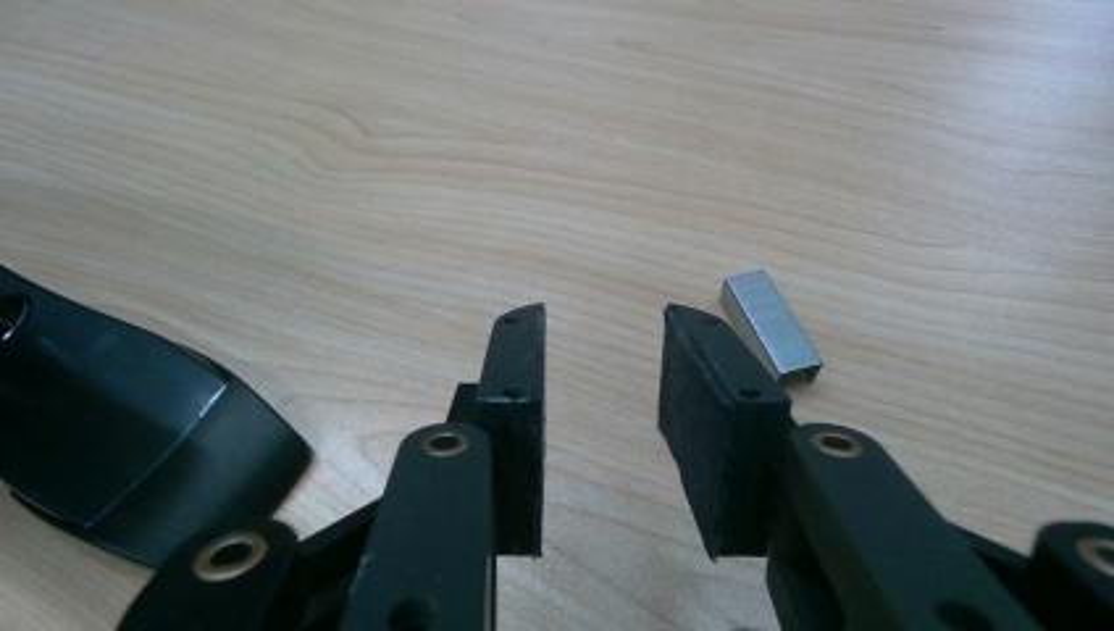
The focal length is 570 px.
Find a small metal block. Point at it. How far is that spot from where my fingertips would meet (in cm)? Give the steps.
Where the fingertips would meet: pixel (601, 348), depth ≈ 11.2 cm
Small metal block: pixel (768, 327), depth ≈ 15.5 cm
Ahead = object depth − fingertip depth = 15.5 − 11.2 = 4.3 cm
Right of the fingertips ≈ 4.9 cm
Down from the fingertips ≈ -0.3 cm
Total distance = √(ahead² + right² + down²) = √(4.3² + 4.9² + (-0.3)²) = 6.5 cm
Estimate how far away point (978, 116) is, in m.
0.223
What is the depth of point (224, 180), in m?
0.227
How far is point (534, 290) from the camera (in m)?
0.181
